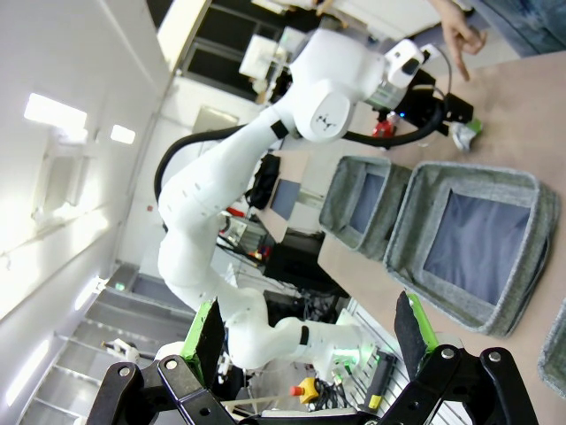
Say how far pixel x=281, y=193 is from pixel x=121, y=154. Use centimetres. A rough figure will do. Around 341cm, point to point.
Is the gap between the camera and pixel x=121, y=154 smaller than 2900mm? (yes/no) no
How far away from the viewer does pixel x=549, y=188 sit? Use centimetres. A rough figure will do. About 35cm.
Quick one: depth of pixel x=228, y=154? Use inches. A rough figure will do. About 21in.
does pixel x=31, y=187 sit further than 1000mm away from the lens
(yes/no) yes
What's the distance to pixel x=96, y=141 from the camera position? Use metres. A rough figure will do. Pixel x=96, y=141 sits about 3.31m away.
